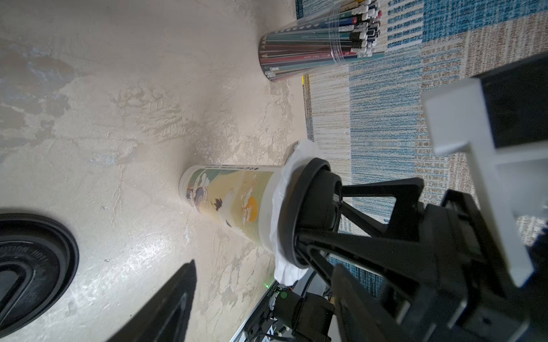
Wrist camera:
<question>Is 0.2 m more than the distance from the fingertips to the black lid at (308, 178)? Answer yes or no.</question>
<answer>Yes.</answer>
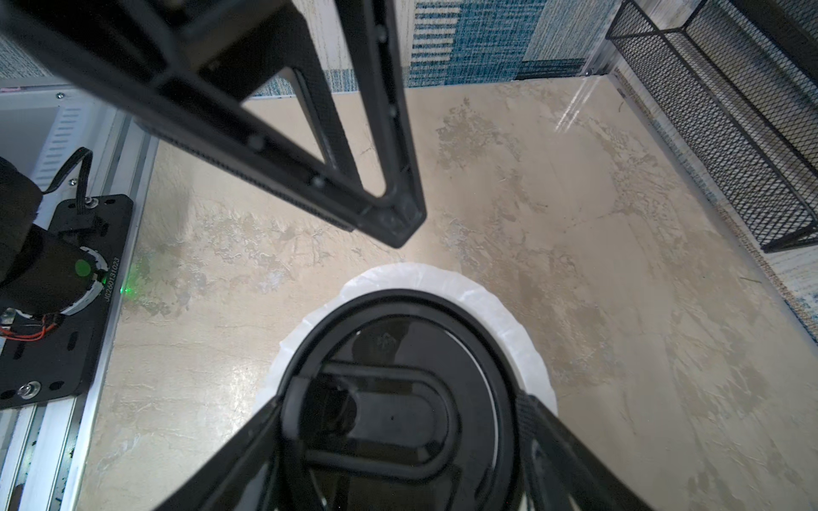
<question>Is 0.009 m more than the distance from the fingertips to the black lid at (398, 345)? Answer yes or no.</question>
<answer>No.</answer>
